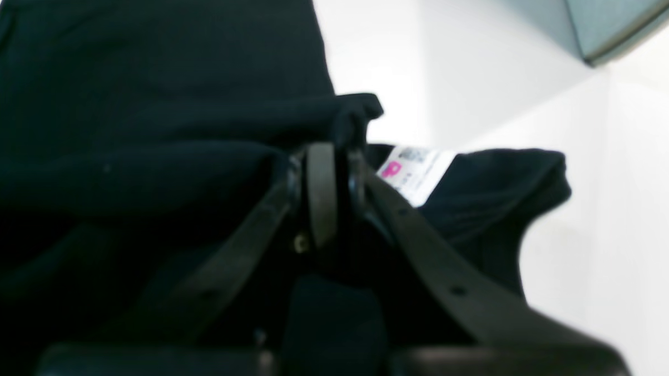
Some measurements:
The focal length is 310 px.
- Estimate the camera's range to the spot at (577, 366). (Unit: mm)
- 38 mm
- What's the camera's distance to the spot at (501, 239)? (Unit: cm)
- 16.5 cm
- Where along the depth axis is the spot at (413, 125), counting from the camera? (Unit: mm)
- 191 mm
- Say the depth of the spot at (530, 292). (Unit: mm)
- 174 mm
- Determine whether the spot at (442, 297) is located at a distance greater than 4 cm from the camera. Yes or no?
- Yes
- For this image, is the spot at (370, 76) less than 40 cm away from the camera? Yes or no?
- Yes
